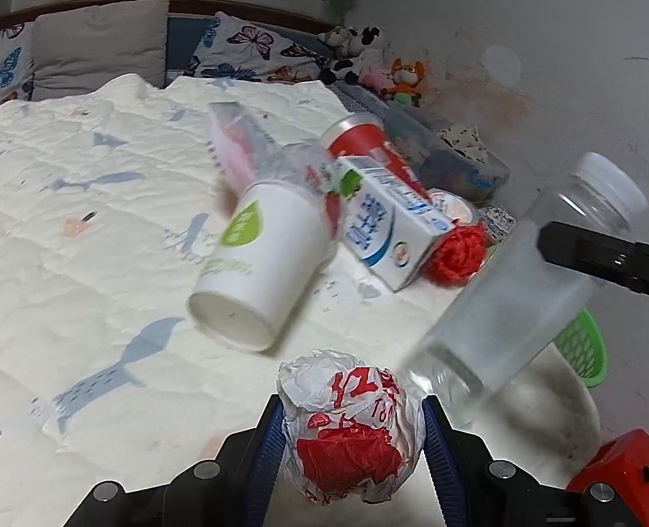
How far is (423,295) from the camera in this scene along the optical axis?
29.8 cm

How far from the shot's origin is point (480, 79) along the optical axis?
1.160 meters

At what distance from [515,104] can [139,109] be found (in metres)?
1.192

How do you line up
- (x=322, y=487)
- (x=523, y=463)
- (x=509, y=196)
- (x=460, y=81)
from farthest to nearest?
(x=460, y=81) → (x=509, y=196) → (x=523, y=463) → (x=322, y=487)

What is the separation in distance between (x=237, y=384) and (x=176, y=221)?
0.488ft

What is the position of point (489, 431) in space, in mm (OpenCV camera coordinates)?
(117, 116, 209)

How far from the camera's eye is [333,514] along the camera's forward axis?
0.468 feet

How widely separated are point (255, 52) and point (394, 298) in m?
1.494

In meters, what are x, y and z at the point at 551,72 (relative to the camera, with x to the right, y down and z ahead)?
(0.754, -0.706, 0.905)

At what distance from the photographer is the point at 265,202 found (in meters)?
0.202

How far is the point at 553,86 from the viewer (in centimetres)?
91.1

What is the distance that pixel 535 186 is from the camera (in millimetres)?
1032

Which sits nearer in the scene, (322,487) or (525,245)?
(322,487)

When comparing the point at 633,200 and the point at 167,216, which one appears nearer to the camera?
the point at 633,200

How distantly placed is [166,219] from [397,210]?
18.2 cm

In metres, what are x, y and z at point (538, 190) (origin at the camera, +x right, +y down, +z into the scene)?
(0.716, -0.273, 1.025)

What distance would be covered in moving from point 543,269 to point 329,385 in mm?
117

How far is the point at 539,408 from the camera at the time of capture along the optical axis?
0.795 ft

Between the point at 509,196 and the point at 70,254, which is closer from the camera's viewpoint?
the point at 70,254

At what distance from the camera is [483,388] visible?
17.7 cm

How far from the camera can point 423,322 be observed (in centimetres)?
27.2

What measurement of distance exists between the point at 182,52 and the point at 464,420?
1.674 m

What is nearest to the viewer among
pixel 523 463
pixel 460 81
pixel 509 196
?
pixel 523 463
